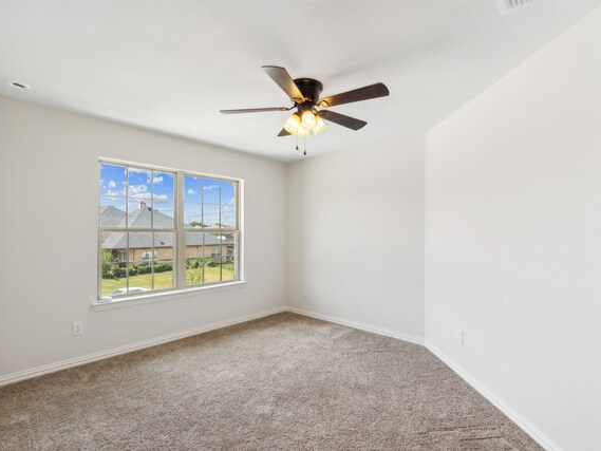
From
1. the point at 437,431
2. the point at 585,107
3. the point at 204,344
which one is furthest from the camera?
the point at 204,344

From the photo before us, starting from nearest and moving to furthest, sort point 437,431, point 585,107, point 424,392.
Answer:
point 585,107 < point 437,431 < point 424,392

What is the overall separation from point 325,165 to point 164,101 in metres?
2.45

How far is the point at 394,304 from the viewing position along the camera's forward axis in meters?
3.81

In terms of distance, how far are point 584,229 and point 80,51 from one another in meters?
3.13

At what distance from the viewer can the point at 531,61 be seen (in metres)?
1.99

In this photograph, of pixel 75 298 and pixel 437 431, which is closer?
pixel 437 431

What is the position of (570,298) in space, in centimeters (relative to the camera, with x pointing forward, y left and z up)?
(173, -151, -41)

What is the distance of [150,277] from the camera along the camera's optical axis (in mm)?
3615

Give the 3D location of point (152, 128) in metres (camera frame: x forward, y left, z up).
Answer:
(3.40, 1.64, 1.08)

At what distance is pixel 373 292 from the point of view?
13.1 feet

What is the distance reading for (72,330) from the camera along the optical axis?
2928 mm

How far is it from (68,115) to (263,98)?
1925mm

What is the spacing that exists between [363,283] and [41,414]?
336 cm

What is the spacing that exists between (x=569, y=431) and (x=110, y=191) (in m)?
4.22

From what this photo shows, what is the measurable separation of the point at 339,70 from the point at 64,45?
1748mm

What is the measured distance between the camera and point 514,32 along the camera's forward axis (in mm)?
1765

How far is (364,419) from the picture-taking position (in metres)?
2.14

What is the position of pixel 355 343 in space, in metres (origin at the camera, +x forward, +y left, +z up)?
(3.55, -0.63, -1.36)

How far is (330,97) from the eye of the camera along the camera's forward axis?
2.12m

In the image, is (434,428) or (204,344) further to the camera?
(204,344)

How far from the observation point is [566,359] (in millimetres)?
1754

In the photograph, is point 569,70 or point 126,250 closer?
point 569,70
